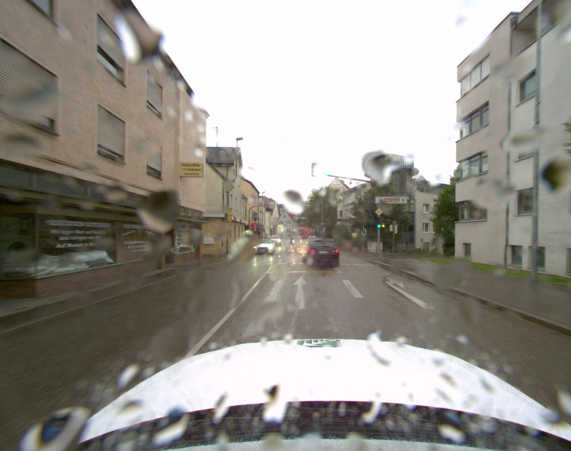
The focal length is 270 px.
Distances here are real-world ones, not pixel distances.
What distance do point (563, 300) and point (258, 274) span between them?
9.47 metres

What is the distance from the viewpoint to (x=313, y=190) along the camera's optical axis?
7462 centimetres

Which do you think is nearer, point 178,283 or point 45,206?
point 45,206

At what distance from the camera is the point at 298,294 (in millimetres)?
7358

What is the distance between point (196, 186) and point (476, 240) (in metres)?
18.0

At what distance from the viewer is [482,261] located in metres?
15.6

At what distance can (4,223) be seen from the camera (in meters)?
7.10

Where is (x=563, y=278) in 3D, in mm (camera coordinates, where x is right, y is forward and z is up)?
(10755, 9193, -2005)

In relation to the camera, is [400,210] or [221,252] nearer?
[221,252]

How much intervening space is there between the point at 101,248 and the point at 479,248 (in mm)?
19673

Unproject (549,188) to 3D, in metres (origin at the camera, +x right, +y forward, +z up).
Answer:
(12.31, 11.32, 1.74)

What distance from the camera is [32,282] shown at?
712 cm

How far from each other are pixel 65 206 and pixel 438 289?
10755mm

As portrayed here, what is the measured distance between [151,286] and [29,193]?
3.98 metres

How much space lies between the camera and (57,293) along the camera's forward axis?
7.65m

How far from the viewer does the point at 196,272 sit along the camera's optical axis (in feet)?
41.7

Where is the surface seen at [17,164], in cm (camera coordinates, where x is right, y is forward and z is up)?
(-562, 647, 125)

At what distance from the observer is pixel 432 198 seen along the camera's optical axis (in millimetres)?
43428

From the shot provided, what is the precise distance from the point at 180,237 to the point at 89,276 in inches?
267

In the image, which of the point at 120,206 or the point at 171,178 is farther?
the point at 171,178

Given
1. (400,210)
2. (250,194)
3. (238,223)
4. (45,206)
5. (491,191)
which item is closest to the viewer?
(45,206)

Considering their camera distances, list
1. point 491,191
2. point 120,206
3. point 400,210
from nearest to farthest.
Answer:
1. point 120,206
2. point 491,191
3. point 400,210

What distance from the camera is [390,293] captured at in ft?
23.3
